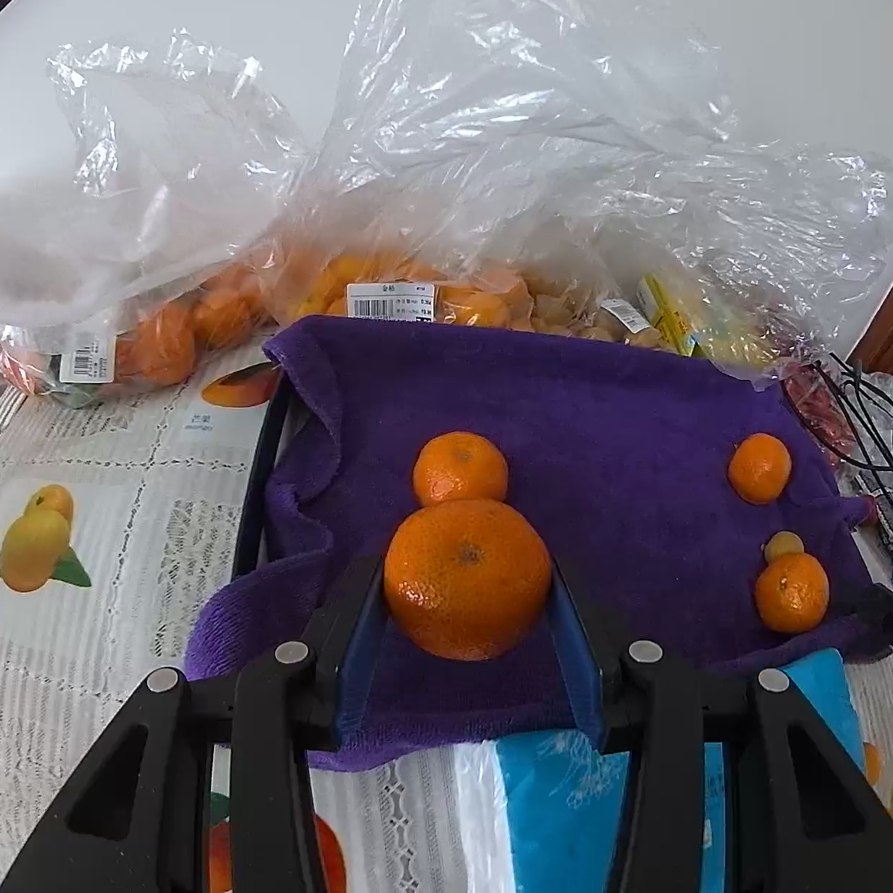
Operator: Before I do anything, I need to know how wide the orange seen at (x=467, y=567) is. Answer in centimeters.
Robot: Around 3.9 centimeters.
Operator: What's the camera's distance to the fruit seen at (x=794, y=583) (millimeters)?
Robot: Around 166 millimeters.
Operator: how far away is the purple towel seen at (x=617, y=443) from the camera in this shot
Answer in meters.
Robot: Around 0.255 meters.
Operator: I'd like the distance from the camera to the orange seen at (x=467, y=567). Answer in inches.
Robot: Around 3.8 inches.
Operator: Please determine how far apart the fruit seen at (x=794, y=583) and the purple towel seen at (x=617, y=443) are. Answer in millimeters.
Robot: Around 132 millimeters.
